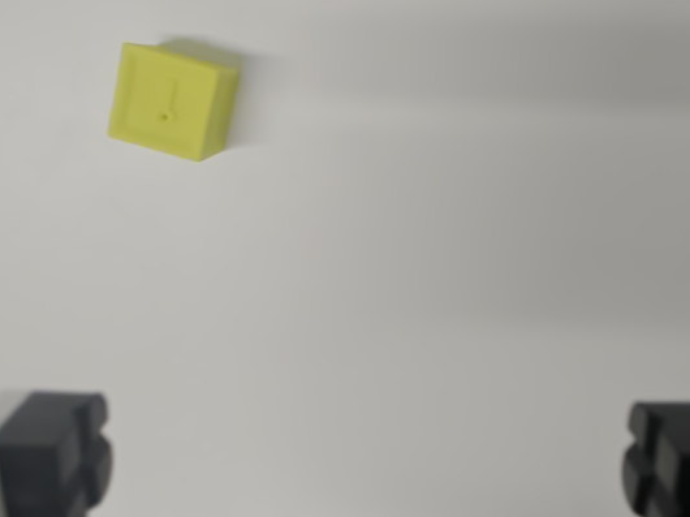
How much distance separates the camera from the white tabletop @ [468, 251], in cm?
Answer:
44.5 centimetres
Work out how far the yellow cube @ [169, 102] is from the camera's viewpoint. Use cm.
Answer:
38.2 centimetres
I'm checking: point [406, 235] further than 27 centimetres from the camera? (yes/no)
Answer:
Yes
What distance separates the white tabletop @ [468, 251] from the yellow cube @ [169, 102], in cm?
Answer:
21.1 centimetres
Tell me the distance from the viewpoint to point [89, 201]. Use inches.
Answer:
17.7 inches
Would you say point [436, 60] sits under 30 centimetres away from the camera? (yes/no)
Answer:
No
